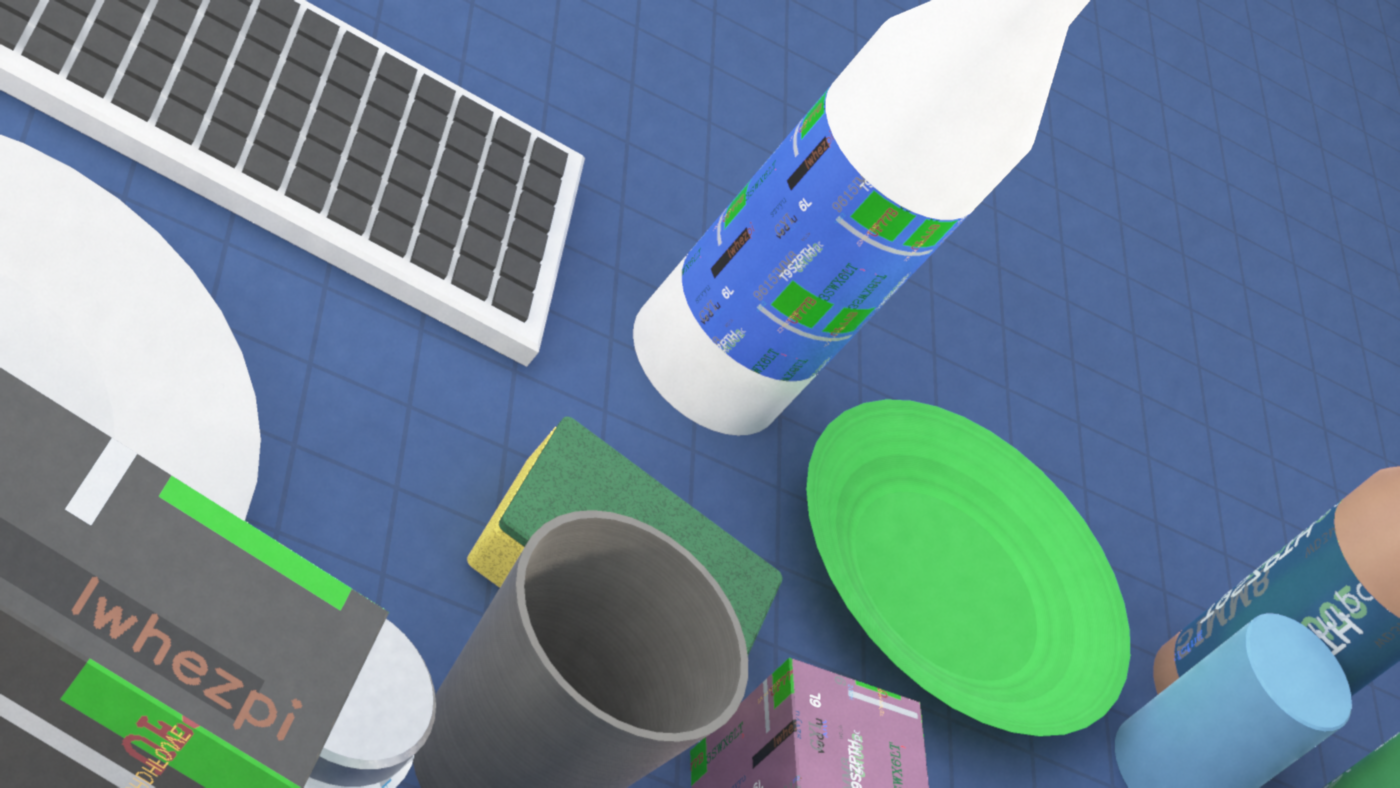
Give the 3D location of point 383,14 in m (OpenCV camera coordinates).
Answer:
(-0.142, -0.170, 1.150)

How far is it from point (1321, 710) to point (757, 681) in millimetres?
238

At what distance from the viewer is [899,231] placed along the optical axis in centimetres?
101.6

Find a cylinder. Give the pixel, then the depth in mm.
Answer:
(1238, 712), 1063 mm

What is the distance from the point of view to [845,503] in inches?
43.55

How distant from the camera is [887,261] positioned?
3.377 ft

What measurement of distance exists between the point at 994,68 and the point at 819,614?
0.798 ft

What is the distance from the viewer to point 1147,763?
1.10 metres

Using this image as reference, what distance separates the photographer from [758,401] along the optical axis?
1.09 m

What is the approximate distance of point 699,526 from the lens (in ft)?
3.32

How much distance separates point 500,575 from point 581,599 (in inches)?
2.83

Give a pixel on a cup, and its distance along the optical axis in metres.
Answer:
(606, 645), 0.918 metres

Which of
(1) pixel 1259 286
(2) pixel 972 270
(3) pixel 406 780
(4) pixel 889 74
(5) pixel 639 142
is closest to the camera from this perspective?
(3) pixel 406 780

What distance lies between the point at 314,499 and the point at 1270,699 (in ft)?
1.31

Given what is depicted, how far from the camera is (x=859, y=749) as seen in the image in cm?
92.8

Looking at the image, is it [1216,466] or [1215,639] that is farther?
[1216,466]

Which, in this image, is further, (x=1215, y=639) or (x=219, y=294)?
(x=1215, y=639)

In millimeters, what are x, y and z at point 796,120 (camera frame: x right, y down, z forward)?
(48, -136, 1278)

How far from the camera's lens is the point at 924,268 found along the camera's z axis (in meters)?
1.26
